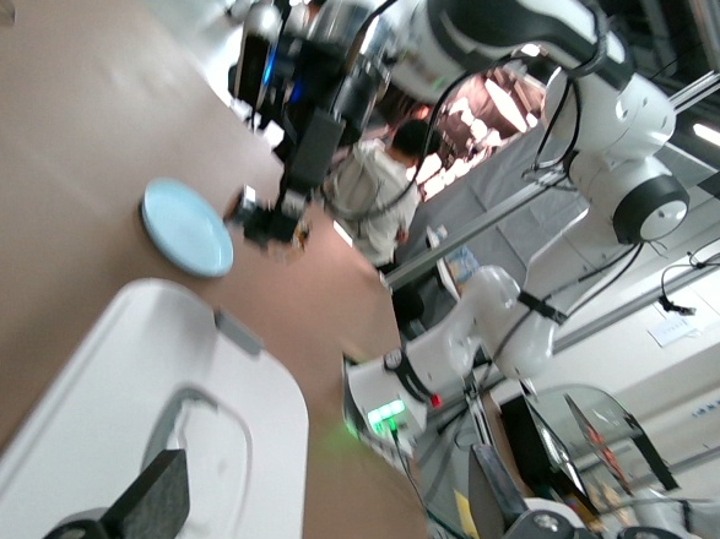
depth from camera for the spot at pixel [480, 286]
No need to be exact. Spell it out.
nine hundred seventeen millimetres
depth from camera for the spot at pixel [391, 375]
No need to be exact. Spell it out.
nine hundred sixty-three millimetres
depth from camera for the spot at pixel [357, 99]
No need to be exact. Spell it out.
four hundred fifty-six millimetres
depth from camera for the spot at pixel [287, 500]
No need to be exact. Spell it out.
four hundred twenty-six millimetres
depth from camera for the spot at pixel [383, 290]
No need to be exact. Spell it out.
one thousand six hundred eight millimetres
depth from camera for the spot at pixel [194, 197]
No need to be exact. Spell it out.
eight hundred sixty-nine millimetres
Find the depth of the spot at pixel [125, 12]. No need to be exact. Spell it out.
one thousand one hundred fourteen millimetres
